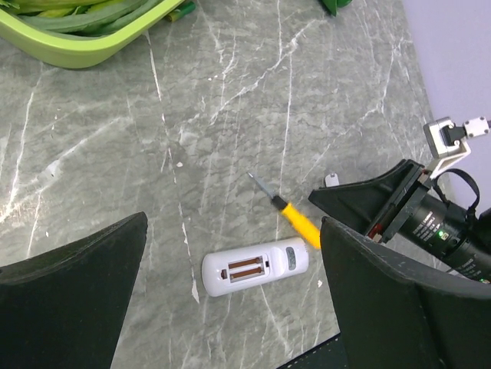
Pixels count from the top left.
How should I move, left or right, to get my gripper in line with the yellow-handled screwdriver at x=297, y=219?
For the yellow-handled screwdriver at x=297, y=219, it's right.
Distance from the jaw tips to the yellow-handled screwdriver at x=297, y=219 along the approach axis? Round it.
13 cm along the approach axis.
